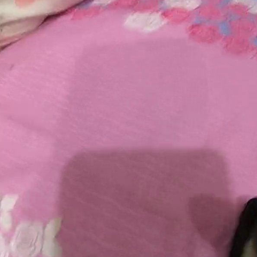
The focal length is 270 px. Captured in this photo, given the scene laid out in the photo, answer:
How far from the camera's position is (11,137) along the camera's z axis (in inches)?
6.85

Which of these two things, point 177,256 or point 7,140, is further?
point 7,140

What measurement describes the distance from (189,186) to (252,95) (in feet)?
0.279

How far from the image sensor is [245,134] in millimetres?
153

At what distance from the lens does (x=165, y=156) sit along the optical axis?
149mm

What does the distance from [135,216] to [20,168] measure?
0.080 meters

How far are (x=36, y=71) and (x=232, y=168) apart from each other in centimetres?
17.2

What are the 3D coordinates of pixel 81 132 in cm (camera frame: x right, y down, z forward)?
(-2.9, 0.1, 16.7)

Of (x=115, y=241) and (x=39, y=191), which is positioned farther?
(x=39, y=191)

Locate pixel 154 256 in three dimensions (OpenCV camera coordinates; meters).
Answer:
(0.011, 0.060, 0.116)

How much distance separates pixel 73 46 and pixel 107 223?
16.2 centimetres

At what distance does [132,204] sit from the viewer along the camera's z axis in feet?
0.439

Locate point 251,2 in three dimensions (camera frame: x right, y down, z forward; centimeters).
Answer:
(12.5, -15.3, 26.0)

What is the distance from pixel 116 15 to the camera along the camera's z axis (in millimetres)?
253

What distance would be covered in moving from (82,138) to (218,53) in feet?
0.410

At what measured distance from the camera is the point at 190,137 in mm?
155

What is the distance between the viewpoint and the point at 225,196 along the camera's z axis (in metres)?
0.130

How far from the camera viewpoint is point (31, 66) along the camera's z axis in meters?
0.221

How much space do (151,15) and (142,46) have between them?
5.2cm

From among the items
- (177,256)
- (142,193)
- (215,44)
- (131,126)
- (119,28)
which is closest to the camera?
(177,256)

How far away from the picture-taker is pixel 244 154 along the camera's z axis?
0.473ft

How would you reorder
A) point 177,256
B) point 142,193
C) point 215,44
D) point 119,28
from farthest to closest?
point 119,28 > point 215,44 > point 142,193 > point 177,256

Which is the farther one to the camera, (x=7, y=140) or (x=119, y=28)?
(x=119, y=28)
